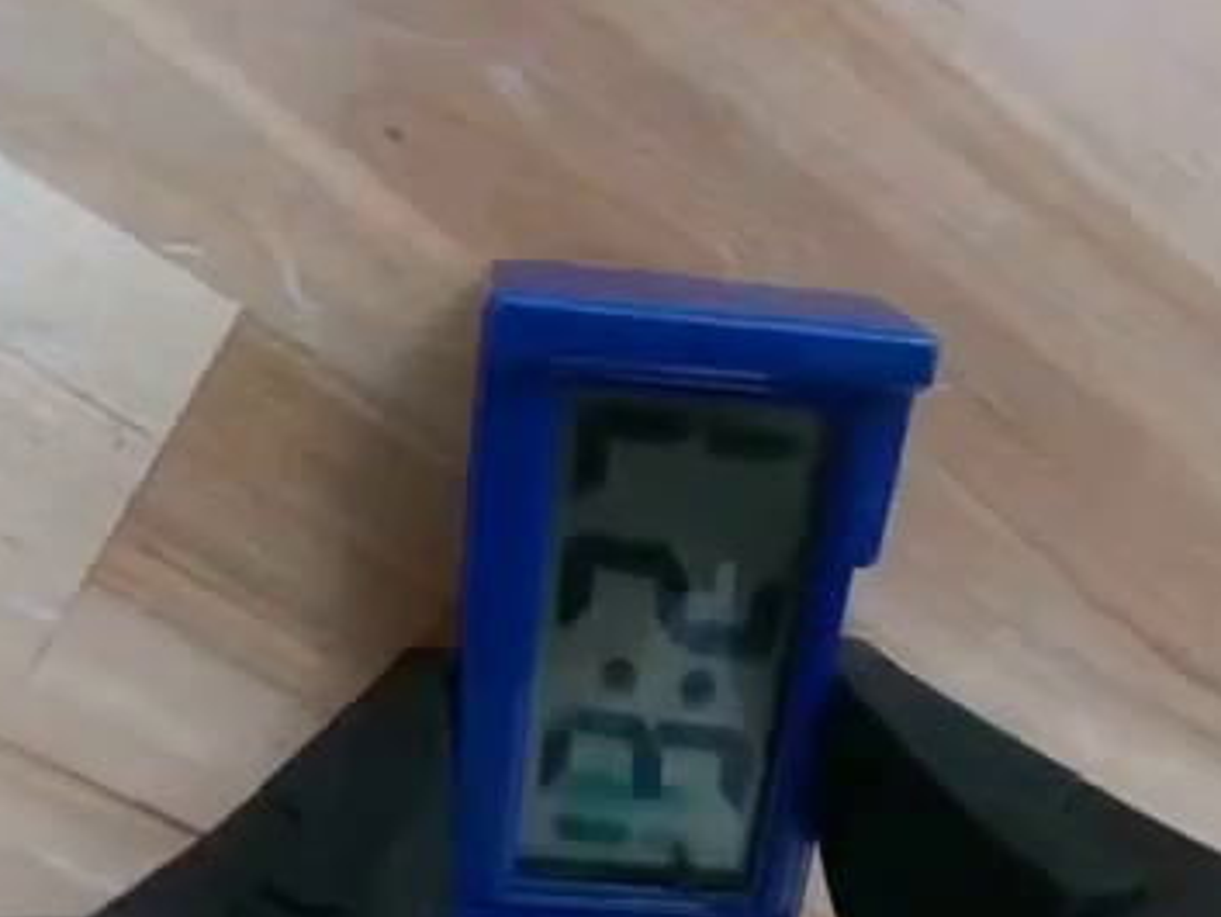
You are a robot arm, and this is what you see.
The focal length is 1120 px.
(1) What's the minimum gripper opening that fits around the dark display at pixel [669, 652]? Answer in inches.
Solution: The dark display at pixel [669, 652] measures 0.8 inches across.
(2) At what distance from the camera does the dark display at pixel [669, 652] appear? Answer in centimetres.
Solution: The depth of the dark display at pixel [669, 652] is 9.5 centimetres.
